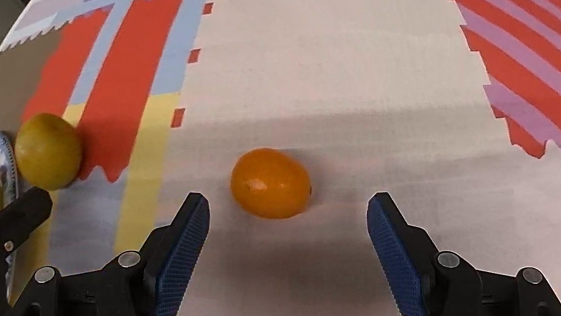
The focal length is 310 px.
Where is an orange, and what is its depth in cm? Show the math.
Location: (270, 184)
Endpoints: (233, 169), (307, 199)
Size in pixels = sqrt((307 - 233)^2 + (199 - 169)^2) = 80 px
Physical size: about 3.4 cm
Depth = focal length * physical size / size in pixels = 310 * 3.4 / 80 = 13.2 cm
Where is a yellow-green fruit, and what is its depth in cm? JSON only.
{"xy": [49, 143], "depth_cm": 14.0}
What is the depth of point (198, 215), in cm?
10.4
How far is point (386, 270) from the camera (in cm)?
9.0
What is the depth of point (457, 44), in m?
0.178
